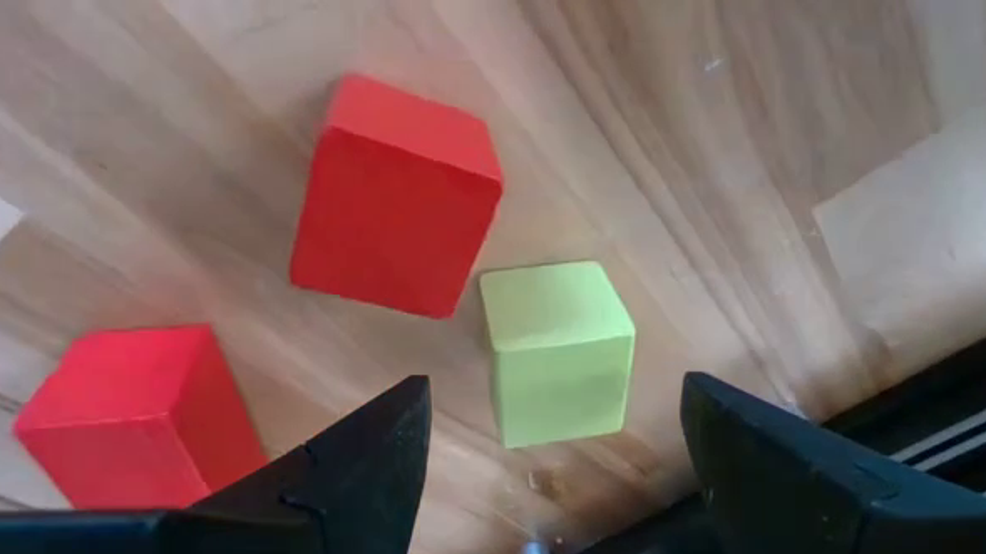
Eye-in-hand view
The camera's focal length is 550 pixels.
Is the red block at column 405, row 186 positioned to the left or right of the gripper in this frame? -> left
Say the move that gets the fingers lined up with the yellow-green block at column 561, row 327. Roughly is fine. -> 0 mm to the left, then 12 mm up
How far should I advance the hand so its fingertips are level with the yellow-green block at column 561, row 327? Roughly is fine. -> 6 mm
Should the gripper go up or down in the onboard camera view so it's aimed squarely at the red block at column 405, row 186? -> up
